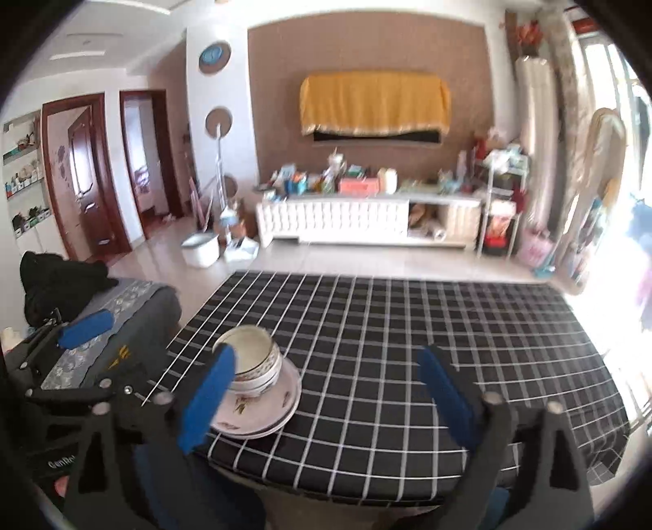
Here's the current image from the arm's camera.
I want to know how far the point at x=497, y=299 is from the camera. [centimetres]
59 cm

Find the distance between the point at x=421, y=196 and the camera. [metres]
1.63 m

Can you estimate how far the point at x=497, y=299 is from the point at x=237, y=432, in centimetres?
71 cm

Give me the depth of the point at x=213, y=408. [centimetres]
9 cm

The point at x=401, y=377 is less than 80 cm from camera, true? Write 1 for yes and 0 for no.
1

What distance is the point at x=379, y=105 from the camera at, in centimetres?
155 cm

